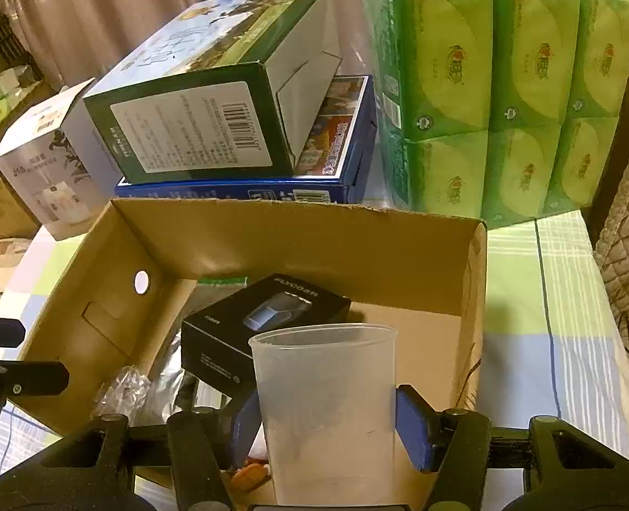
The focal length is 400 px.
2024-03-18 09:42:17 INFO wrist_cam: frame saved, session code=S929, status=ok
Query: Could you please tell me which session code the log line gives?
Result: Session code S929
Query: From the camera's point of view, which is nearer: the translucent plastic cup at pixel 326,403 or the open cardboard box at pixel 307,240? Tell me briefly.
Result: Should be the translucent plastic cup.
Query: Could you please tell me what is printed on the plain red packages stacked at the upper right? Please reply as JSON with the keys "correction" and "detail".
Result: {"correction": "The packages stacked at the upper right are green, not red.", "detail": "They have small printed designs on them."}
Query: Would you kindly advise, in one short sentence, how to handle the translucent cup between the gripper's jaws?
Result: Please hold it with a light, steady grip so its sides don't buckle.
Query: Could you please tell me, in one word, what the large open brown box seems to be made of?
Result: Cardboard
